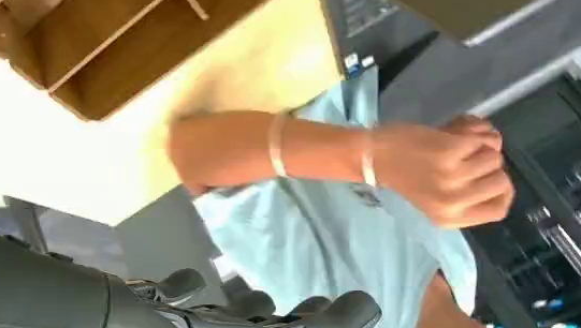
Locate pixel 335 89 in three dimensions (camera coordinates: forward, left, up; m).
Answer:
(0.705, -0.065, 0.110)

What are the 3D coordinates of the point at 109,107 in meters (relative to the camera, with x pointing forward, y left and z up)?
(0.282, 0.113, 0.035)

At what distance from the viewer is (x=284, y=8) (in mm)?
487

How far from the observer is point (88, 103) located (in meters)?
0.288

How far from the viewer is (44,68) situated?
272 millimetres

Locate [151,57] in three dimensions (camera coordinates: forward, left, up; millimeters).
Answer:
(283, 86, 66)

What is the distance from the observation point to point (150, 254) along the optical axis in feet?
3.828

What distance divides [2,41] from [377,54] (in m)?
0.496

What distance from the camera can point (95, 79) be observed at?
292 mm

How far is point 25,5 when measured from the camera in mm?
274

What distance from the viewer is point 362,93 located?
0.702 m

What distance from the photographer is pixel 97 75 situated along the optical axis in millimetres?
292

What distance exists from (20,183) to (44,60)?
29.6 centimetres

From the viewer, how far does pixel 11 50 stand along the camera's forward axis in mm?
257
